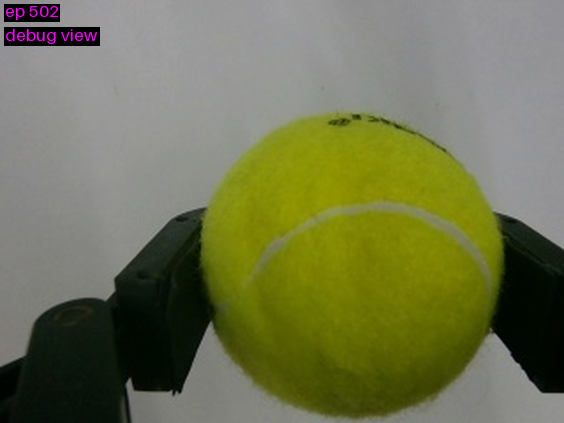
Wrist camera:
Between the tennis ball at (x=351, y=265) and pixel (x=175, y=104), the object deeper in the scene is pixel (x=175, y=104).
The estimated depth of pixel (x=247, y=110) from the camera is one hundred eighty-nine millimetres.
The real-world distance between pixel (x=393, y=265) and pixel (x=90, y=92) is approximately one hundred seventy millimetres.
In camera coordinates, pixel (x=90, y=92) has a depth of one hundred eighty millimetres.
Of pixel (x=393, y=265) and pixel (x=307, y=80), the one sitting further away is pixel (x=307, y=80).
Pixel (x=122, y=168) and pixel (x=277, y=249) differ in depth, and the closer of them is pixel (x=277, y=249).
